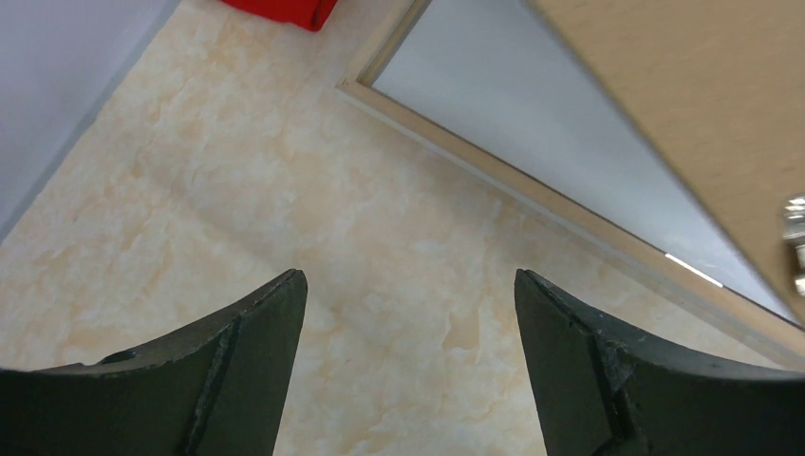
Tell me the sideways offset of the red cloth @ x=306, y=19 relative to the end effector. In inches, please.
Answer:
4.1 inches to the left.
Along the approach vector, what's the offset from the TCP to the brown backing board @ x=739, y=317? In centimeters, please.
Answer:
Around 6.1 centimeters to go.
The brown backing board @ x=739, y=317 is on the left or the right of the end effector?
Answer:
right
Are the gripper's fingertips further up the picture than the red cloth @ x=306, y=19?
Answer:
No.
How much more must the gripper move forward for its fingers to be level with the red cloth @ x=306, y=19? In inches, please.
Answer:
13.3 inches ahead.
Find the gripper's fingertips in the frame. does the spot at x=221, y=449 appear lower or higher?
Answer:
In the frame, the spot at x=221, y=449 appears lower than the gripper's fingertips.
